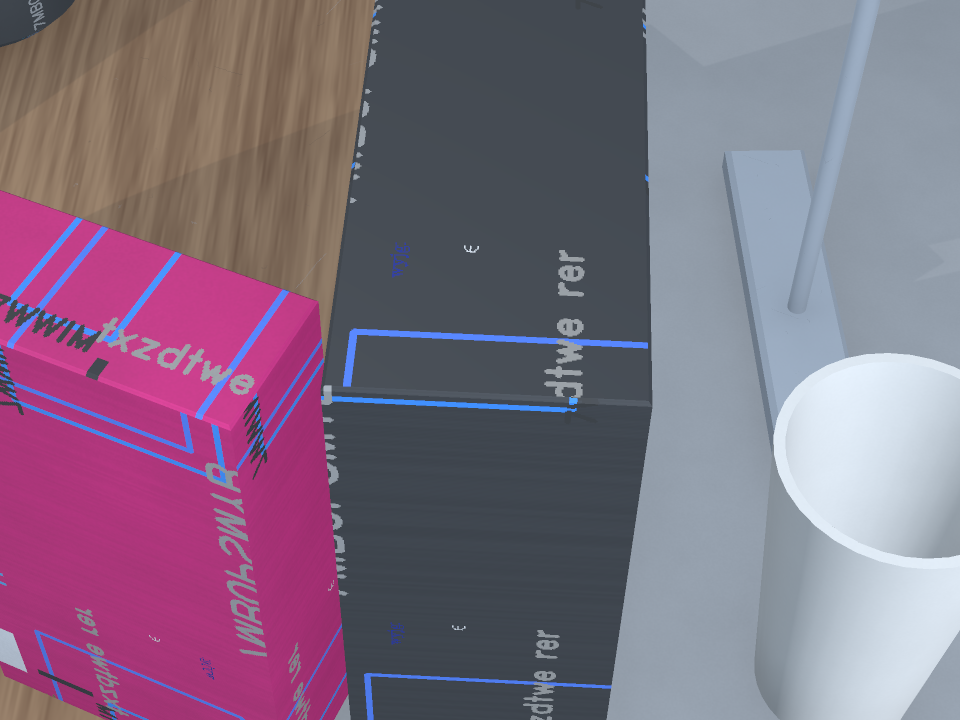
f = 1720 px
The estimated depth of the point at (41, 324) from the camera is 37.1 centimetres.
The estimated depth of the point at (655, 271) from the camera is 62.1 centimetres.
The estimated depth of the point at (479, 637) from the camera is 39.5 centimetres.
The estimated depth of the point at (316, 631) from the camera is 45.7 centimetres.
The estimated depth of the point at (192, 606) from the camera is 42.2 centimetres.
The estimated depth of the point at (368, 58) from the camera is 38.9 centimetres.
